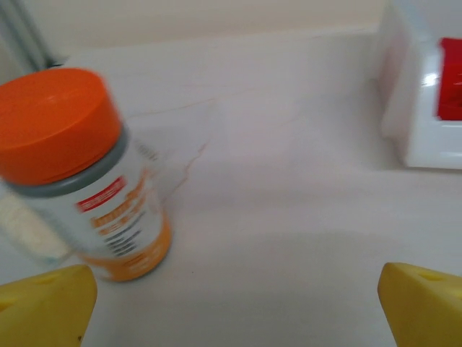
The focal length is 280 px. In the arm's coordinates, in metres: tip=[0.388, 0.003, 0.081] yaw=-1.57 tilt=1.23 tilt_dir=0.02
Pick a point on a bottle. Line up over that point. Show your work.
Bottle: at (72, 166)
Spot straight below the gripper: (244, 339)
Error right in the image ≈ -0.058 m
Error up in the image ≈ 0.033 m
Image right, in the arm's axes = (cos(yaw), sin(yaw)) = (cos(-1.57), sin(-1.57)) = (0.001, -1.000)
Image up, in the arm's axes = (-sin(yaw), cos(yaw)) = (1.000, 0.001)
Move = error right × image right + error up × image up = -0.058 × (0.001, -1.000) + 0.033 × (1.000, 0.001) = (0.033, 0.058) m
New position = tip + move = (0.388, 0.003) + (0.033, 0.058) = (0.421, 0.061) m
Distance to move = √(0.033² + 0.058²) = 0.067 m
Lined up already (within 0.02 m)? 0.067 ≥ 0.02, so no
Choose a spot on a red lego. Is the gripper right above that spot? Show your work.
Red lego: at (451, 98)
Spot straight below the gripper: (244, 339)
Error right in the image ≈ 0.168 m
Error up in the image ≈ 0.156 m
Image right, in the arm's axes = (cos(yaw), sin(yaw)) = (cos(-1.57), sin(-1.57)) = (0.001, -1.000)
Image up, in the arm's axes = (-sin(yaw), cos(yaw)) = (1.000, 0.001)
Move = error right × image right + error up × image up = 0.168 × (0.001, -1.000) + 0.156 × (1.000, 0.001) = (0.156, -0.168) m
New position = tip + move = (0.388, 0.003) + (0.156, -0.168) = (0.544, -0.165) m
Distance to move = √(0.156² + (-0.168)²) = 0.229 m
Lined up (within 0.02 m)? 0.229 ≥ 0.02, so no
